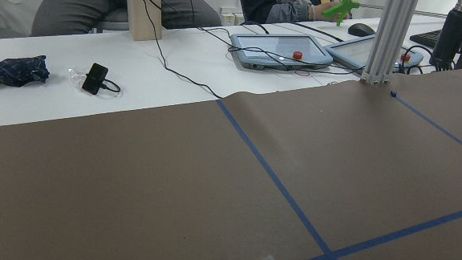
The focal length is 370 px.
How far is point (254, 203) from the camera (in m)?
0.531
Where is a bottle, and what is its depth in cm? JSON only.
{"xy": [459, 20], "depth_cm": 117.8}
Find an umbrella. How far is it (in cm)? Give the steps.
Position in the image: (12, 72)
Endpoints: (8, 58), (11, 86)
Span in the image = √((11 - 8)² + (86 - 58)²) = 28 px
Actual span ≈ 7.0 cm
Depth = focal length × actual span / span in the image = 370 × 7.0 / 28 = 92.5 cm
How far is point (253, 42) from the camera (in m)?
1.268
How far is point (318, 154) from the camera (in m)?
0.646
